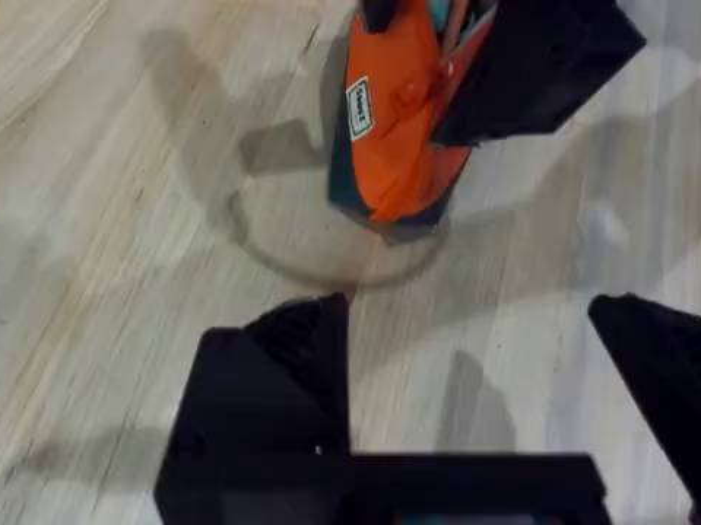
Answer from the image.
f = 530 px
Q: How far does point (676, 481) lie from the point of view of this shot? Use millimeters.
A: 330 millimeters.
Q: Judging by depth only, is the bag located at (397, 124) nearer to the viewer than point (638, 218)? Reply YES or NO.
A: YES.
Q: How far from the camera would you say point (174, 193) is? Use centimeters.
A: 33.2 centimeters.
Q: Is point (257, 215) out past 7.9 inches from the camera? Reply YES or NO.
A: YES.
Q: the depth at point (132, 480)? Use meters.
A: 0.272 meters.
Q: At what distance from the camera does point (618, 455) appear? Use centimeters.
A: 32.8 centimeters.
